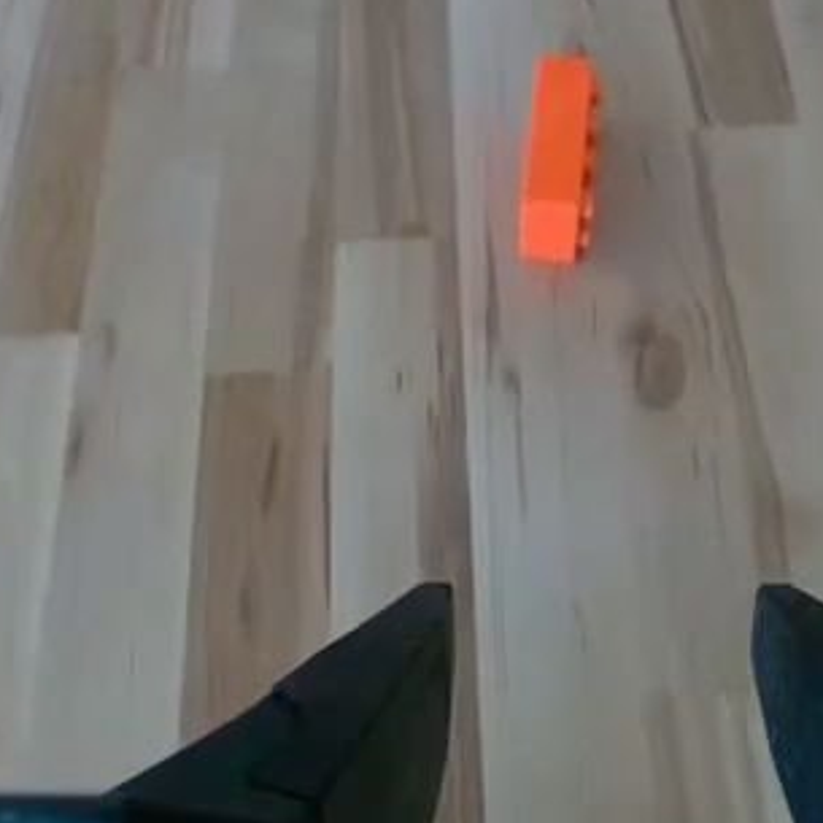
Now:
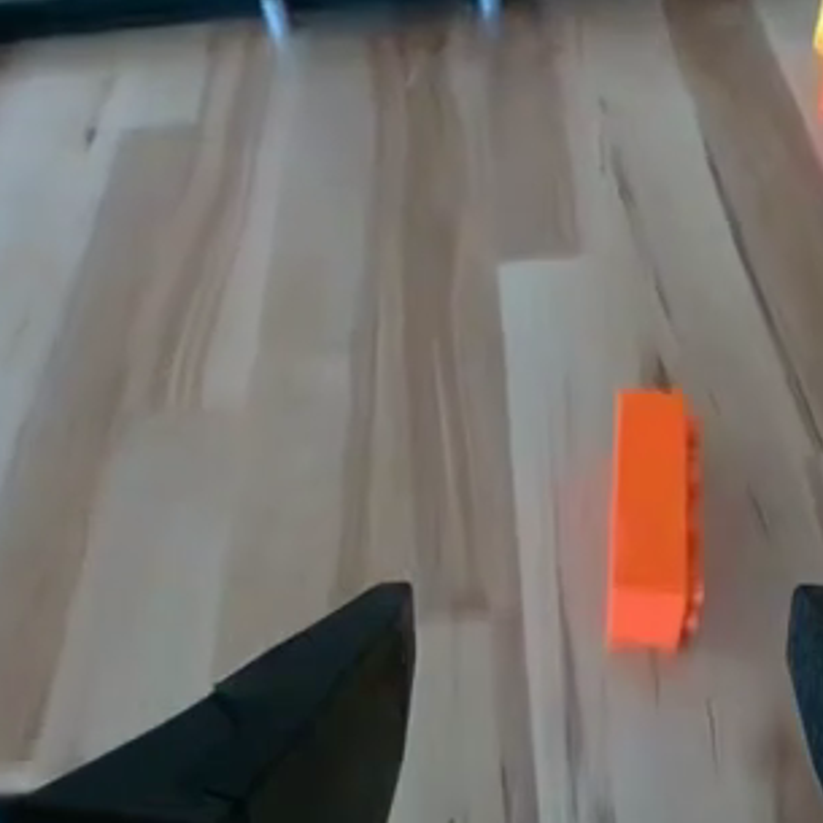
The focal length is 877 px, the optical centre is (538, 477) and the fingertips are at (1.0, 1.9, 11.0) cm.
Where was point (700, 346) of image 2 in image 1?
[616, 37]
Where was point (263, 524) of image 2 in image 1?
[248, 165]
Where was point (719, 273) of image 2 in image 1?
out of view
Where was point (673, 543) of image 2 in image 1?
[573, 173]
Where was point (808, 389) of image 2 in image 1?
[700, 75]
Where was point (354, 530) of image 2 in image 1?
[323, 171]
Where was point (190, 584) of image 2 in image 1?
[191, 207]
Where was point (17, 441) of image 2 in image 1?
[28, 90]
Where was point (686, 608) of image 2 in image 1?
[580, 226]
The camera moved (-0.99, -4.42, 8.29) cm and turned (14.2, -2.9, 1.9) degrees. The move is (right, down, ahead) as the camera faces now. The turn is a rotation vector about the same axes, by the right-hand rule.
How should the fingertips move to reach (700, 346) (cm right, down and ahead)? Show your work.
Same point in image 1: (616, 37)
Lens distortion: too large to triangulate
Depth by eye ≈ 29.8 cm
Right of the camera = (x − centre x) × depth / focal length = (700 − 538) × 29.8 / 877 = 5.5 cm
Down from the camera = (y − centre y) × depth / focal length = (346 − 477) × 29.8 / 877 = -4.5 cm
From the fingertips = (right, down, depth) − fingertips = (5.5, -4.5, 29.8) − (1.0, 1.9, 11.0) = (4.5, -6.4, 18.8) cm
Between the fingers? no
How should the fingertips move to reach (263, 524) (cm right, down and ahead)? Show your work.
Same point in image 1: (248, 165)
Lens distortion: small
Corrected for the turn = (248, 165) rotated by (-14.2, 2.9, -1.9) degrees = (304, 405)
Disparity in y = 405 − 524 = -119 px
Pixels from centre = 405 − 477 = -72 px
Depth = (focal length × move down − pixels from centre × move ahead) / disparity = (877 × (-4.42) − (-72) × 8.29) / (-119) = (-3876.34 − (-596.88)) / (-119) = -3279.46 / (-119) = 27.6 cm
Right of the camera = (x − centre x) × depth / focal length = (263 − 538) × 27.6 / 877 = -8.7 cm
Down from the camera = (y − centre y) × depth / focal length = (524 − 477) × 27.6 / 877 = 1.5 cm
From the fingertips = (right, down, depth) − fingertips = (-8.7, 1.5, 27.6) − (1.0, 1.9, 11.0) = (-9.7, -0.4, 16.6) cm
Between the fingers? no
